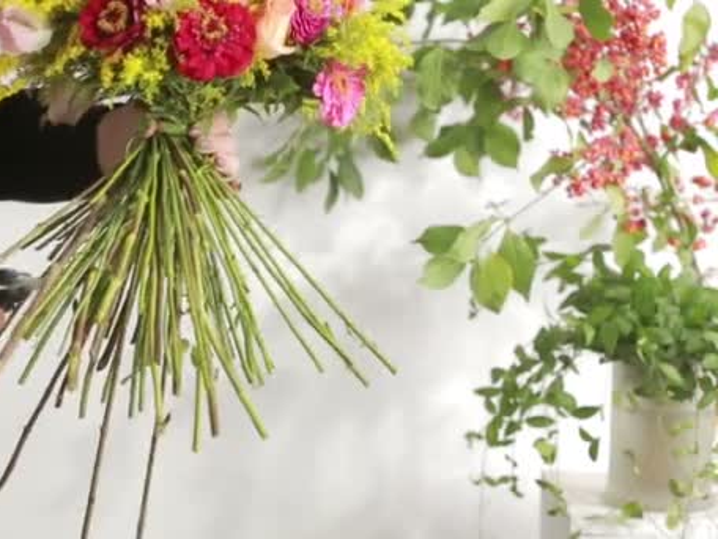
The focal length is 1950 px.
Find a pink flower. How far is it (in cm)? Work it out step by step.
Position in the image: (339, 93)
Edge pixels: (337, 128), (340, 63)
Span in pixels = √((340 - 337)² + (128 - 63)²) = 65 px
Real span ≈ 5.4 cm
Distance from the camera = focal length × real span / span in pixels = 1950 × 5.4 / 65 = 162.0 cm
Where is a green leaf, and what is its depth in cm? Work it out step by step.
Position in the image: (520, 262)
Edge pixels: (510, 230), (528, 298)
Span in pixels = √((528 - 510)² + (298 - 230)²) = 70 px
Real span ≈ 7.9 cm
Distance from the camera = focal length × real span / span in pixels = 1950 × 7.9 / 70 = 220.1 cm
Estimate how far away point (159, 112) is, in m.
1.652
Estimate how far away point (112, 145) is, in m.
1.820
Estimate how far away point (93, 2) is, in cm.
156.0
